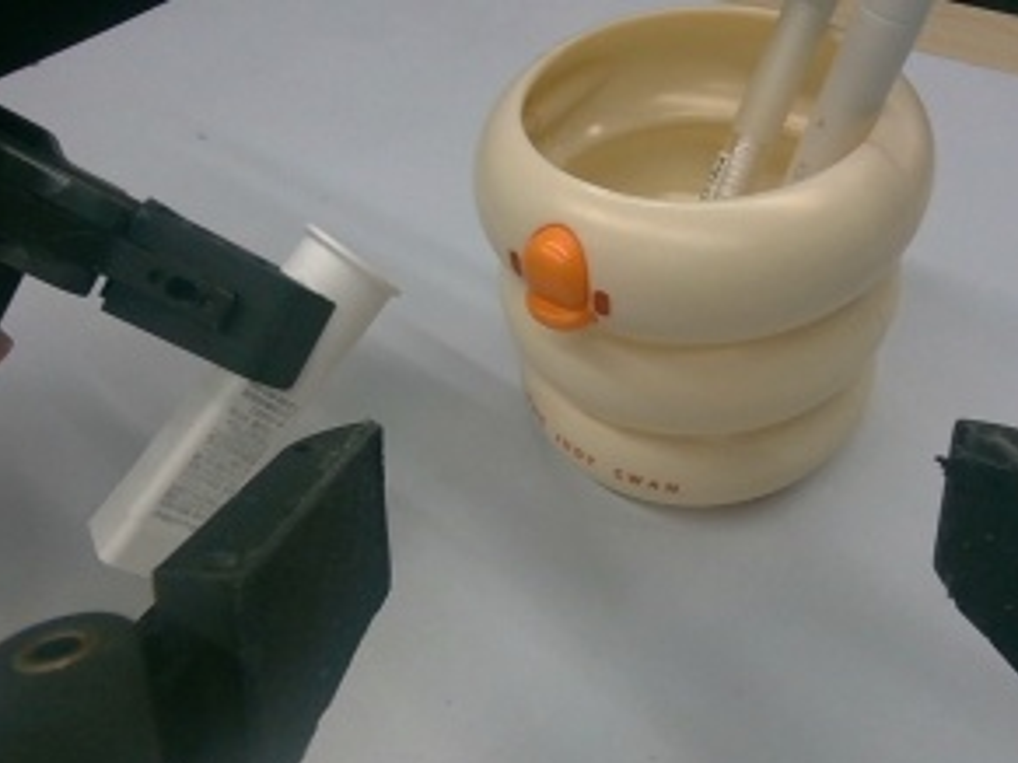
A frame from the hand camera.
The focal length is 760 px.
With a horizontal ruler's zero at the left edge of the photo, which has the larger reading, the white tube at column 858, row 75 or the orange button at column 554, row 271? Answer: the white tube
Viewed from the camera, which direction does the orange button at column 554, row 271 move if it trades places with the white tube: right or left? Answer: right
The cream holder at column 701, row 309 would fall on which page of a book spread, left or right, if the image is printed as-is? Answer: right
